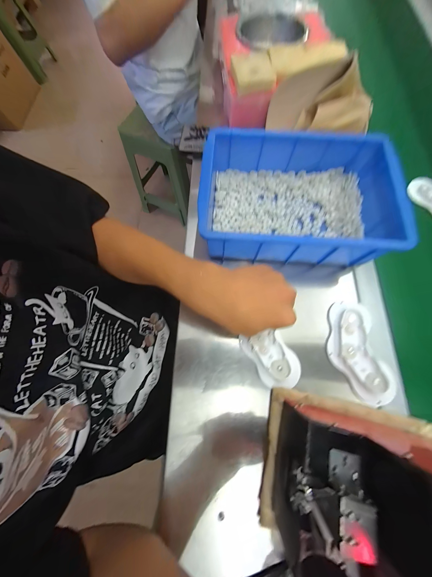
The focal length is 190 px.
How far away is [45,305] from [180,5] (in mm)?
719

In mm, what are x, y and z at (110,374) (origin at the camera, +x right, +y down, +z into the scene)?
(-156, 126, 279)

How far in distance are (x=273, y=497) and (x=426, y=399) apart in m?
0.441

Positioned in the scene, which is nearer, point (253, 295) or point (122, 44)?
point (253, 295)

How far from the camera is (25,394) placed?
0.619ft

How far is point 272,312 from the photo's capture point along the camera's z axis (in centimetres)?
20.5

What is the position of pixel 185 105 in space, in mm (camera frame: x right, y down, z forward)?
(-105, -634, 657)

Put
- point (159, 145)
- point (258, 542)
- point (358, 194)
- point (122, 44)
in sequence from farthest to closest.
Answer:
point (159, 145) → point (122, 44) → point (358, 194) → point (258, 542)

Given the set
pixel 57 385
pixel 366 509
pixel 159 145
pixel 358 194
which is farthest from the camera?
pixel 159 145

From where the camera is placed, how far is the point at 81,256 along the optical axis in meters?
0.234

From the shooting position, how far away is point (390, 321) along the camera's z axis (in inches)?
20.56

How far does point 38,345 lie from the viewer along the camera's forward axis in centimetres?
18.9

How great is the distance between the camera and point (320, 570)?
0.126 meters

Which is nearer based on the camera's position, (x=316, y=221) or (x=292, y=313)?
(x=292, y=313)

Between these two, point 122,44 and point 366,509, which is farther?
point 122,44

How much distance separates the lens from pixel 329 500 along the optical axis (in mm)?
177

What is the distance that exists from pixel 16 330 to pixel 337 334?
39.2 cm

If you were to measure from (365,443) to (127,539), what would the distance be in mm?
297

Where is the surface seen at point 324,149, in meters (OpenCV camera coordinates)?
(0.188, -0.241, 0.330)

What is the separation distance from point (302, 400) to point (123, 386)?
27.4 centimetres

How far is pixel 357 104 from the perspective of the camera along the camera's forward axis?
349 mm

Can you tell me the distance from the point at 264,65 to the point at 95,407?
0.667 metres

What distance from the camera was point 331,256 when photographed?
0.300 metres
